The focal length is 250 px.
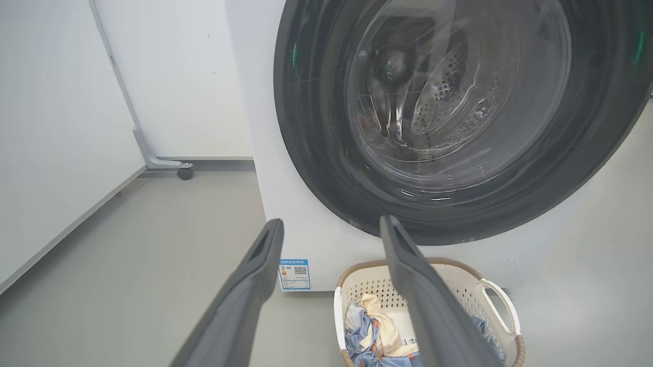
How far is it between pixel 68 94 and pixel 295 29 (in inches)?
31.72

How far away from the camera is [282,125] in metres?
0.346

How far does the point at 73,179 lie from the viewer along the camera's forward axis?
0.701m

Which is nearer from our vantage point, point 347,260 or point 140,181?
point 347,260

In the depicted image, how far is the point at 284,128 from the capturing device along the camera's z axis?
34.8cm

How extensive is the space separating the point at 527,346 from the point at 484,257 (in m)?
0.199

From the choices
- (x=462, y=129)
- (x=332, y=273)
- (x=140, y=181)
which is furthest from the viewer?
(x=140, y=181)

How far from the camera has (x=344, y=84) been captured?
0.347 meters

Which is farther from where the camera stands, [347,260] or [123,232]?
[123,232]

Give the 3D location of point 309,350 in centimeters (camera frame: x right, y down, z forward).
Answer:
(-3.5, 31.4, 49.8)

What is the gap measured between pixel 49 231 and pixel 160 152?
0.455 m

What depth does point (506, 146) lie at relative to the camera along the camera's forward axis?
402 millimetres

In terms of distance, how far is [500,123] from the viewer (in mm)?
409

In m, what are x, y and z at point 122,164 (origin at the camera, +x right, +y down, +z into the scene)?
(-0.729, -0.108, 0.873)

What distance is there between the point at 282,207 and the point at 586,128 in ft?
1.535

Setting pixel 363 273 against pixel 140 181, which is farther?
pixel 140 181

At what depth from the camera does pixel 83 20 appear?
0.693 meters

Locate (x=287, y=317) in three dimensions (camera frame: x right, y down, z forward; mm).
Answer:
(-87, 276, 556)

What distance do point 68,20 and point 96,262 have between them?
2.257ft

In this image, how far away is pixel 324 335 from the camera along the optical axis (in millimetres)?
523

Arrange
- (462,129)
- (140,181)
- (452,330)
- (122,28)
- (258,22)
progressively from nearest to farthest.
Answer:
(452,330), (258,22), (462,129), (122,28), (140,181)

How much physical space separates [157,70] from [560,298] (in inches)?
53.01

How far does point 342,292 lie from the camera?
0.467 metres
